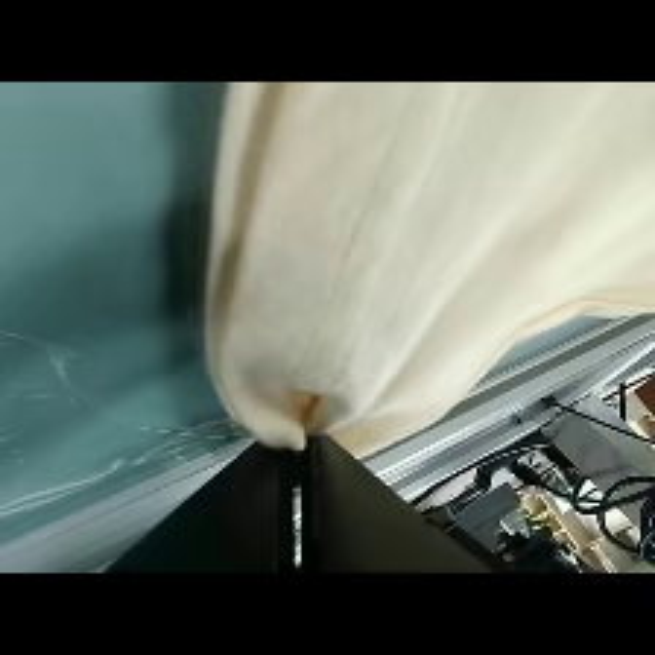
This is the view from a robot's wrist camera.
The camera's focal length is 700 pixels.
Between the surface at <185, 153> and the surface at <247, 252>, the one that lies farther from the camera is the surface at <247, 252>.
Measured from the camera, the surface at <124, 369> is 11 cm away.
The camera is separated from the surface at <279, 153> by 8 cm.
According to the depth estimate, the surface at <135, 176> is 7 cm from the camera.
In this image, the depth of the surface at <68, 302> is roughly 9 cm.
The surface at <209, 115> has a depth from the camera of 7 cm.
